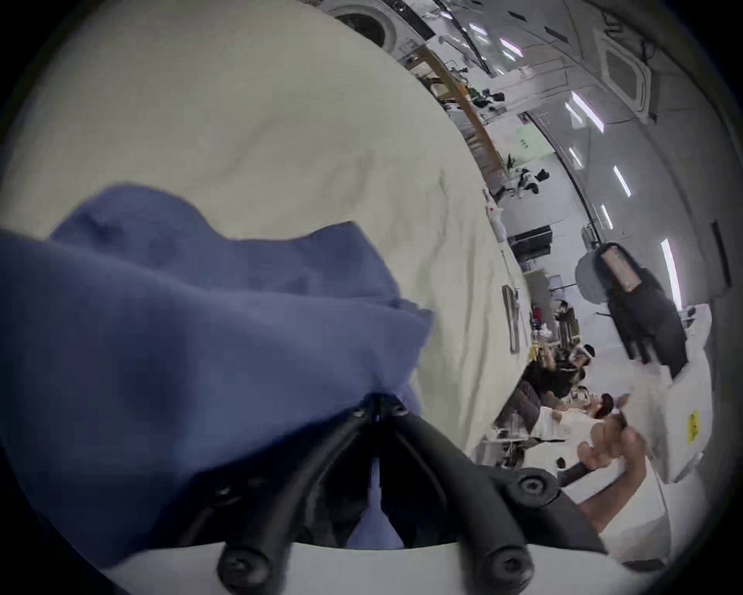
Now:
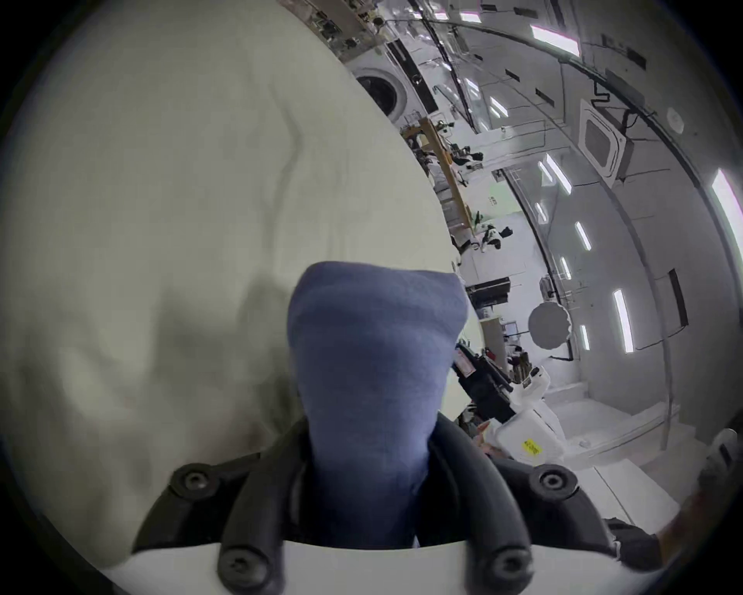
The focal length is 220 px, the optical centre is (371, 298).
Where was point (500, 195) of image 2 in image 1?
[530, 137]
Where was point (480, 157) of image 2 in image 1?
[501, 98]
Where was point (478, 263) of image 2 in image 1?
[516, 211]
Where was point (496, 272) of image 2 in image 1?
[536, 220]
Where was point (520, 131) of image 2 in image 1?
[539, 71]
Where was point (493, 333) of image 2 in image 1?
[540, 287]
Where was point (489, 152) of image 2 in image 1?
[511, 93]
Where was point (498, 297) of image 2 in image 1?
[540, 248]
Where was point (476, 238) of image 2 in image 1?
[511, 183]
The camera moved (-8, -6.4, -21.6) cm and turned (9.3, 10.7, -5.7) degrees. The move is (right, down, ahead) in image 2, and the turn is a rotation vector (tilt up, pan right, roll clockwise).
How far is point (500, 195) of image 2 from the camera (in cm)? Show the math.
Match in image 1: (530, 137)
Lens distortion: too large to triangulate
Depth by eye ≈ 455.5 cm
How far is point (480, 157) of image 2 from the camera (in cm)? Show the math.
Match in image 1: (501, 98)
Lens distortion: too large to triangulate
Depth by eye ≈ 355.4 cm
